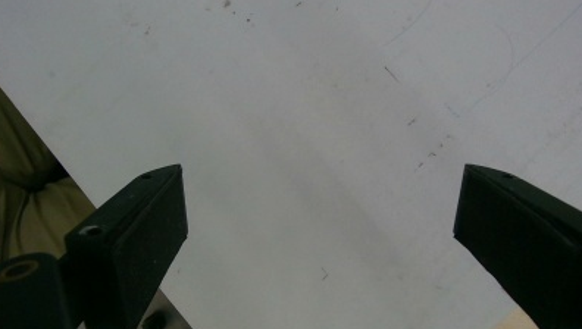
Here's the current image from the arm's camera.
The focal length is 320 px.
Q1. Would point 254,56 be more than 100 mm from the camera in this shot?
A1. yes

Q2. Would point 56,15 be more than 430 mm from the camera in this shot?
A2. no

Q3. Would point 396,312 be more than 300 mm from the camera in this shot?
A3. no

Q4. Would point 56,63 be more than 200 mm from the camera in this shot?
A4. yes

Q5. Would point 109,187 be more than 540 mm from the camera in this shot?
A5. no

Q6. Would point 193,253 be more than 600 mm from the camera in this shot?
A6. no

